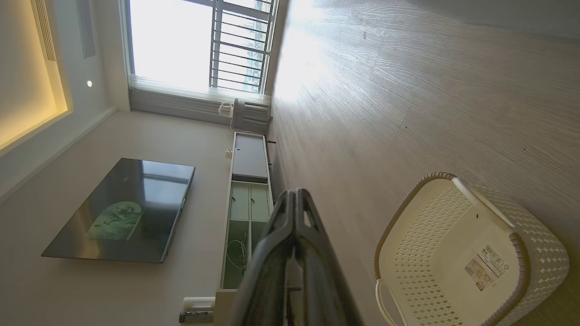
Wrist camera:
> Guess how far the point at [227, 102] is from the lens. Report lengths in metres. Roughly is fine.
3.2 m.
> Assess if the point at [318, 135] is at a larger distance from the camera than the point at [100, 131].
No.
> which one closer to camera, the point at [486, 303] or the point at [264, 133]?
The point at [486, 303].
